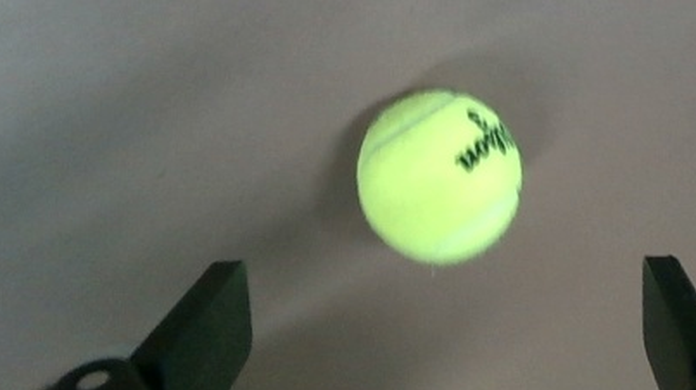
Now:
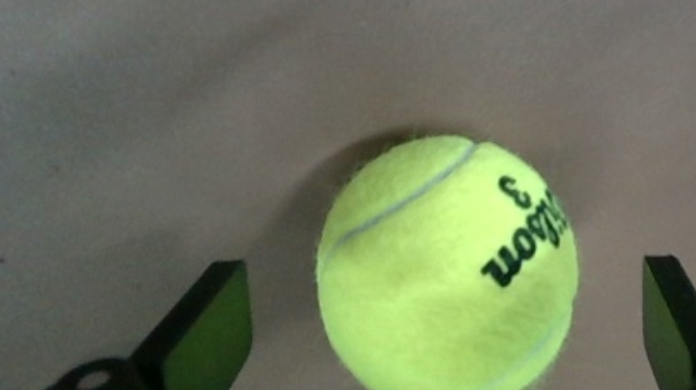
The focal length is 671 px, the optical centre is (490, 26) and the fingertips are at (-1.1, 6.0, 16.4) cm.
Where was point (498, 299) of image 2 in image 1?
[465, 179]
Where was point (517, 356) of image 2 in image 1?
[480, 213]
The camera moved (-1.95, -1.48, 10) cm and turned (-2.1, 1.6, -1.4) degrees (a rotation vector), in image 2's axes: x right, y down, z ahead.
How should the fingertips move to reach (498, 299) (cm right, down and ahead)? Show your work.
In image 1: (465, 179)
Lens distortion: small
Without the rotation = (465, 179) rotated by (2.1, -1.6, 1.4) degrees = (443, 153)
Shift in y = 153 - 299 = -146 px
Pixels from centre = 153 - 26 = 127 px
Depth = (focal length * move down - pixels from centre * move ahead) / shift = (671 * (-1.48) - 127 * 10) / (-146) = (-993.08 - 1270) / (-146) = -2263.08 / (-146) = 15.5 cm
Right of the camera = (x - centre x) * depth / focal length = (498 - 490) * 15.5 / 671 = 0.2 cm
Down from the camera = (y - centre y) * depth / focal length = (299 - 26) * 15.5 / 671 = 6.3 cm
From the fingertips = (right, down, depth) - fingertips = (0.2, 6.3, 15.5) - (-1.1, 6.0, 16.4) = (1.3, 0.3, -0.9) cm
Between the fingers? yes
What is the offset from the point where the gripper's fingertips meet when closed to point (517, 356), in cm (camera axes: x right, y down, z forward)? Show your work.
In image 1: (480, 213)
Lens distortion: small
Without the rotation = (480, 213) rotated by (2.1, -1.6, 1.4) degrees = (457, 186)
Shift in y = 186 - 356 = -170 px
Pixels from centre = 186 - 26 = 160 px
Depth = (focal length * move down - pixels from centre * move ahead) / shift = (671 * (-1.48) - 160 * 10) / (-170) = (-993.08 - 1600) / (-170) = -2593.08 / (-170) = 15.3 cm
Right of the camera = (x - centre x) * depth / focal length = (517 - 490) * 15.3 / 671 = 0.6 cm
Down from the camera = (y - centre y) * depth / focal length = (356 - 26) * 15.3 / 671 = 7.5 cm
From the fingertips = (right, down, depth) - fingertips = (0.6, 7.5, 15.3) - (-1.1, 6.0, 16.4) = (1.7, 1.5, -1.1) cm
Between the fingers? maybe
